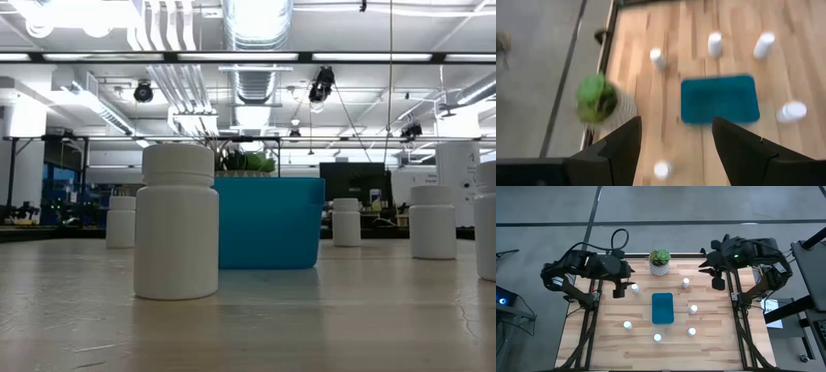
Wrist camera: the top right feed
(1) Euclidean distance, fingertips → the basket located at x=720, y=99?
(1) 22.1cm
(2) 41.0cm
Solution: (2) 41.0cm
